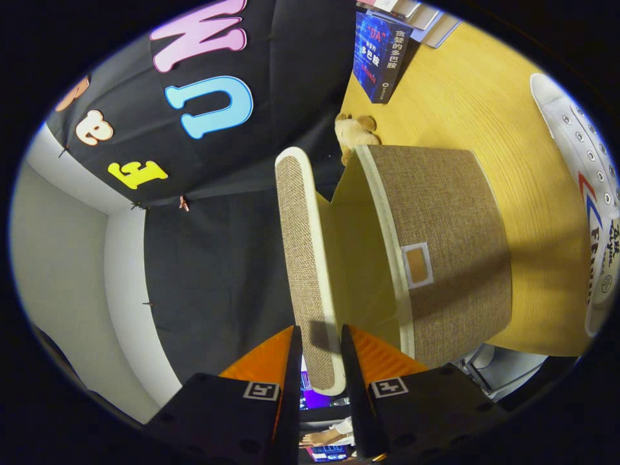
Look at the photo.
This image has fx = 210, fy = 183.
Comparing the storage box at column 451, row 227 and the small tan plush toy at column 356, row 129, the more distant object is the small tan plush toy.
In this image, the depth of pixel column 451, row 238 is roughly 0.17 m.
In camera coordinates, pixel column 418, row 190 has a depth of 0.17 m.
In the comparison between pixel column 383, row 143 and pixel column 248, row 240, the closer to the camera is pixel column 383, row 143.
The camera sees pixel column 398, row 379 at a depth of 0.06 m.
The distance between the lens and pixel column 446, row 243 is 0.16 m.
From where the picture was taken, pixel column 288, row 142 is about 0.94 m away.
